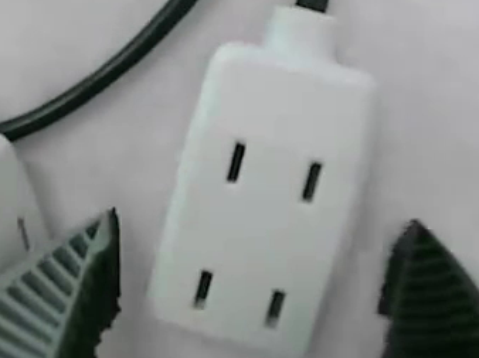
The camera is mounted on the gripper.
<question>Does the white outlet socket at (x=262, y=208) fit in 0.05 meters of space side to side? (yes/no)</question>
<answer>Yes</answer>
